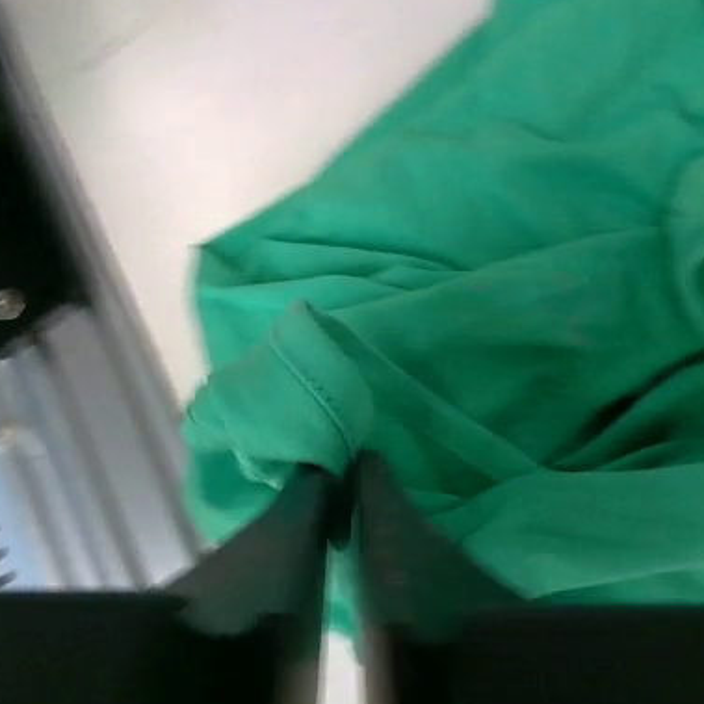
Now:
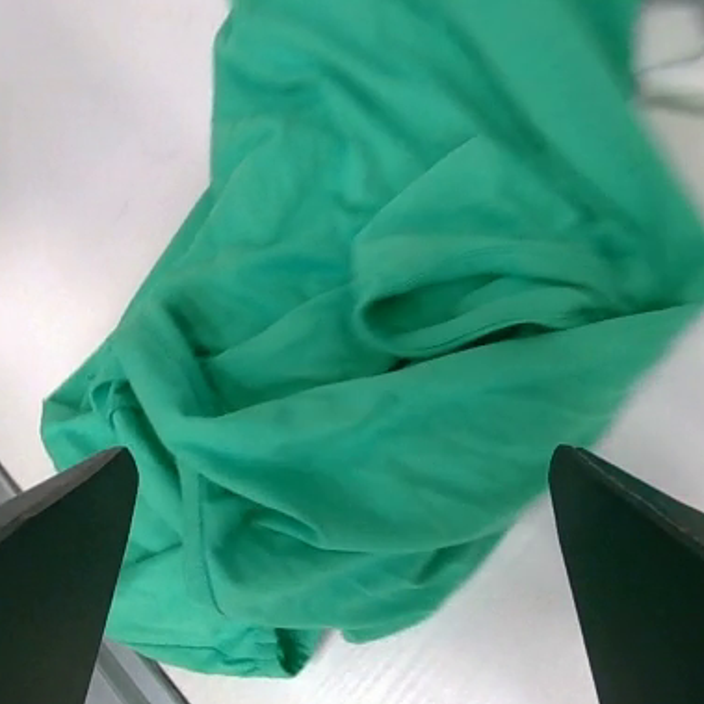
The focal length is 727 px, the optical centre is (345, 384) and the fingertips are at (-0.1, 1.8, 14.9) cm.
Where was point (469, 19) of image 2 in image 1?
out of view
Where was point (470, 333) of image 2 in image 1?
out of view
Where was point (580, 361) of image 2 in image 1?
out of view
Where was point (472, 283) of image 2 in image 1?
out of view
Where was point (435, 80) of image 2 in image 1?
out of view
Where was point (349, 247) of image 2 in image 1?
[679, 174]
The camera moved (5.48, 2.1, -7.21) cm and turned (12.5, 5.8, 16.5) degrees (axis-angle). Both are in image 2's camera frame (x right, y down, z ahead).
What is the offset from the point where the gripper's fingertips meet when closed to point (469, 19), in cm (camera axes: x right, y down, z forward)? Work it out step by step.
Same point in image 1: out of view, so can't triangulate
Estimated depth ~ 27.5 cm
Right of the camera = (x - centre x) * depth / focal length = (469 - 345) * 27.5 / 727 = 4.7 cm
Down from the camera = (y - centre y) * depth / focal length = (19 - 384) * 27.5 / 727 = -13.8 cm
Offset = (right, down, depth) - fingertips = (4.7, -13.8, 27.5) - (-0.1, 1.8, 14.9) = (4.8, -15.6, 12.6) cm
Between the fingers? no
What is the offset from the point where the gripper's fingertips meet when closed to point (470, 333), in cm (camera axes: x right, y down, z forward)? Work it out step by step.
Same point in image 1: out of view, so can't triangulate
Estimated depth ~ 24.3 cm
Right of the camera = (x - centre x) * depth / focal length = (470 - 345) * 24.3 / 727 = 4.2 cm
Down from the camera = (y - centre y) * depth / focal length = (333 - 384) * 24.3 / 727 = -1.7 cm
Offset = (right, down, depth) - fingertips = (4.2, -1.7, 24.3) - (-0.1, 1.8, 14.9) = (4.3, -3.5, 9.4) cm
Between the fingers? no
